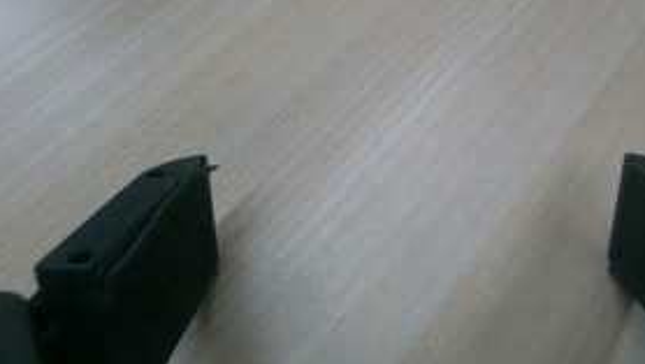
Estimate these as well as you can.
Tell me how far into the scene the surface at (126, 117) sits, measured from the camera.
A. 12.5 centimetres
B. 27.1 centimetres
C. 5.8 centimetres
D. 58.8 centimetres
A
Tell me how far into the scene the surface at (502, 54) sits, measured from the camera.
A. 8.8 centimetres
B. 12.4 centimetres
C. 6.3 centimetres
B
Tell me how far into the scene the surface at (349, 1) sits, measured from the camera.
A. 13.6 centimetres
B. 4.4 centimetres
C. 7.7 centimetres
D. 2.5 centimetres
A
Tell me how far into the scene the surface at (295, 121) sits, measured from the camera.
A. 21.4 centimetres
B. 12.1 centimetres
B
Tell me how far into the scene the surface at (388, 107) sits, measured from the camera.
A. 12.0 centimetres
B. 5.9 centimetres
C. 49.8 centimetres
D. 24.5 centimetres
A
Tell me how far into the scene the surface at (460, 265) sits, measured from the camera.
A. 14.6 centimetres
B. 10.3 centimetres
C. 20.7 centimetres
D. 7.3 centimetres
B
